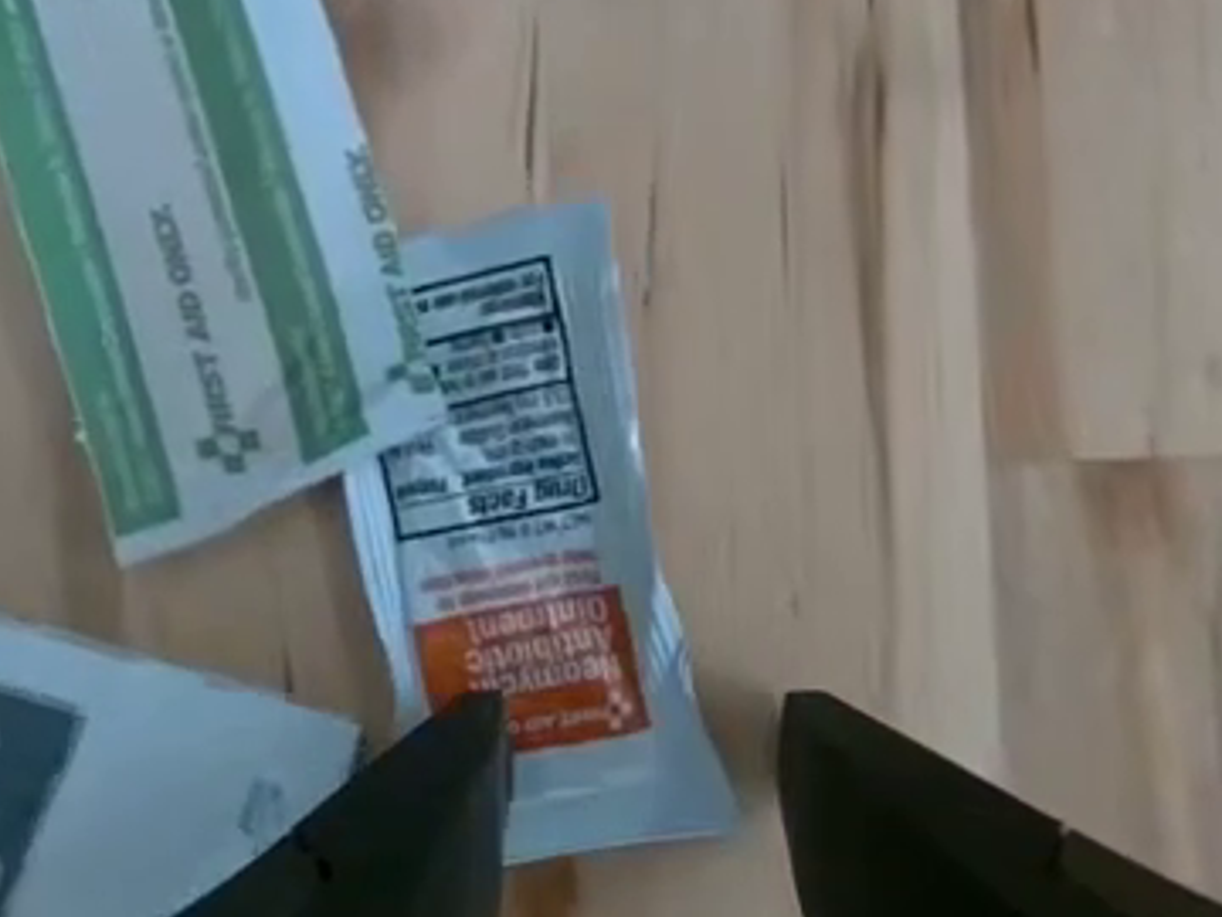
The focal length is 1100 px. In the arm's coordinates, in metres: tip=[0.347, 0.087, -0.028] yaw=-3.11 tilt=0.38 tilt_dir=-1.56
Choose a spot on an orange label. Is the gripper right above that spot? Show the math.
Orange label: pixel (538, 667)
Spot straight below the gripper: (656, 730)
Gap right in the image ≈ -0.012 m
Gap up in the image ≈ 0.007 m
Image right, in the arm's axes = (cos(yaw), sin(yaw)) = (cos(-3.11), sin(-3.11)) = (-1.000, -0.032)
Image up, in the arm's axes = (-sin(yaw), cos(yaw)) = (0.032, -1.000)
Move = gap right * image right + gap up * image up = -0.012 * (-1.000, -0.032) + 0.007 * (0.032, -1.000) = (0.012, -0.007) m
New position = tip + move = (0.347, 0.087) + (0.012, -0.007) = (0.359, 0.080) m
Length of the move = sqrt(0.012^2 + (-0.007)^2) = 0.014 m
Lined up (within 0.02 m)? 0.014 < 0.02, so yes
